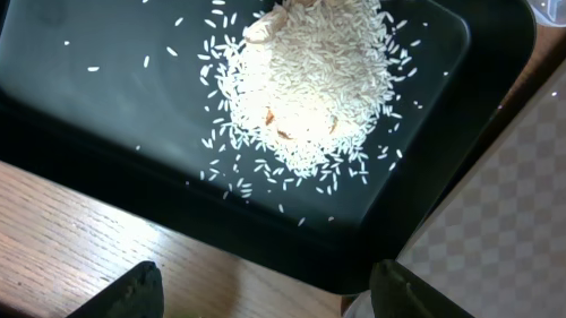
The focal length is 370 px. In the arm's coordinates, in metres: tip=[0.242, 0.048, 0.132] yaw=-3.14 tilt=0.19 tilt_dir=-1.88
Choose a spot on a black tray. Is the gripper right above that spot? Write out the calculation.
Black tray: pixel (63, 128)
Where the gripper would land: (249, 142)
Offset right in the image ≈ -0.114 m
Offset up in the image ≈ 0.009 m
Image right, in the arm's axes = (cos(yaw), sin(yaw)) = (cos(-3.14), sin(-3.14)) = (-1.000, -0.002)
Image up, in the arm's axes = (-sin(yaw), cos(yaw)) = (0.002, -1.000)
Move = offset right × image right + offset up × image up = -0.114 × (-1.000, -0.002) + 0.009 × (0.002, -1.000) = (0.114, -0.009) m
Goal = tip + move = (0.242, 0.048) + (0.114, -0.009) = (0.356, 0.039) m
Distance to move = √(0.114² + (-0.009)²) = 0.114 m
Lined up (within 0.02 m)? 0.114 ≥ 0.02, so no
